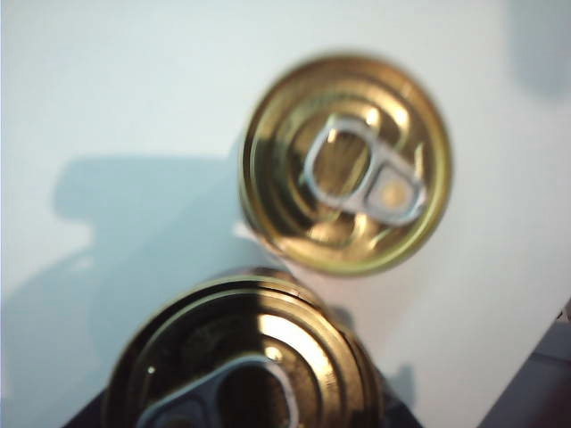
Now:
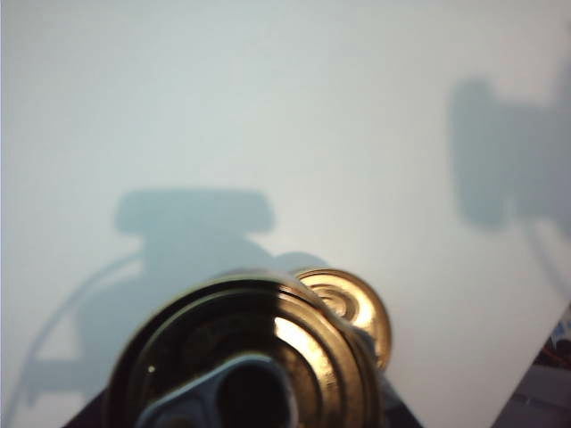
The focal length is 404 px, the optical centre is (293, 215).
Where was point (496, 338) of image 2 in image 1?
[549, 243]
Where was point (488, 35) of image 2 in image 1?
out of view
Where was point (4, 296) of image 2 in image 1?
out of view
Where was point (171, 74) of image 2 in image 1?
out of view
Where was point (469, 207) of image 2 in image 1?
[527, 76]
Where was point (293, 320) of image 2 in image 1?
moved
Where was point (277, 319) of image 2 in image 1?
moved
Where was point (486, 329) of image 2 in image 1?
[538, 231]
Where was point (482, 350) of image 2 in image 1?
[531, 257]
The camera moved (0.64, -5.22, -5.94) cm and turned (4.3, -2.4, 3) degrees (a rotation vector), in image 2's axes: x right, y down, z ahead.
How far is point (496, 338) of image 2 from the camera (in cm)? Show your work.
Same point in image 1: (549, 243)
Lens distortion: small
With the camera's turn undone = (549, 243) rotated by (-4.3, 2.4, -3) degrees = (577, 260)
Parallax in x = 577 − 496 = 81 px
Pixels from centre = 577 − 293 = 284 px
Depth = (focal length × move right − pixels from centre × move ahead) / parallax = (404 × 0.64 − 284 × (-5.94)) / 81 = (258.56 − (-1686.96)) / 81 = 1945.52 / 81 = 24.0 cm
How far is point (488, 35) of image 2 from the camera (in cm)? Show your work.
Same point in image 1: out of view, so can't triangulate
Estimated depth ≈ 27.0 cm
